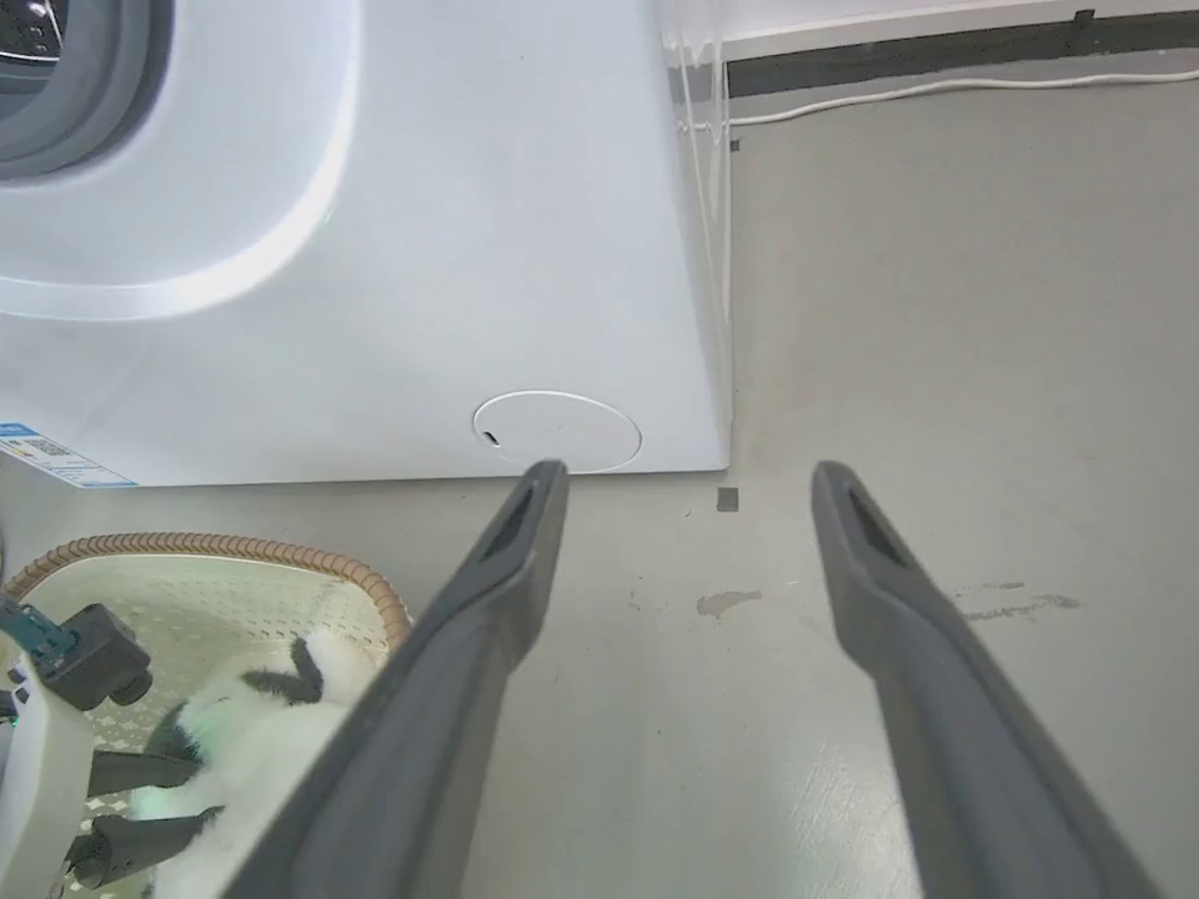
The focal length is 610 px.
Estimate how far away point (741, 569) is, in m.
0.447
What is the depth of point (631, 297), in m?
0.293
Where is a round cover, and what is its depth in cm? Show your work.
Pixel: (556, 432)
Opposite edges: (474, 416), (641, 444)
Apparent size = sqrt((641 - 474)^2 + (444 - 416)^2) = 169 px
True size ≈ 11.2 cm
Distance from the camera = focal length * true size / apparent size = 610 * 11.2 / 169 = 40.4 cm
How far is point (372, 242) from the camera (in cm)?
27.1
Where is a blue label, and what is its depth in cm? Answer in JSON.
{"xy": [45, 453], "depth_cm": 48.6}
